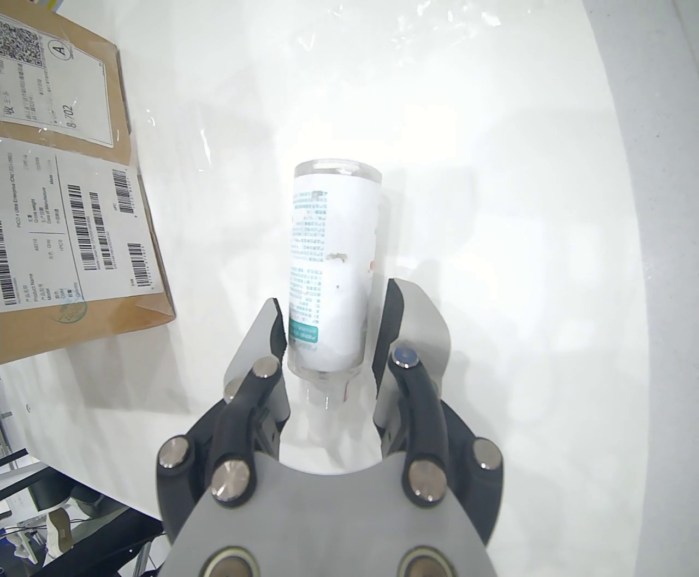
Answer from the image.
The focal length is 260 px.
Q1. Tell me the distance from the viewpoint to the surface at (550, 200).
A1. That's 10.5 cm.

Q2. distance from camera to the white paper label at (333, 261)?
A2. 9.9 cm.

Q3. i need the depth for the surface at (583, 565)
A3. 11.9 cm from the camera.

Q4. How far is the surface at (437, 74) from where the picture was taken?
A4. It's 11.4 cm away.

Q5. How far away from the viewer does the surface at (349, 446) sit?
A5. About 16.7 cm from the camera.

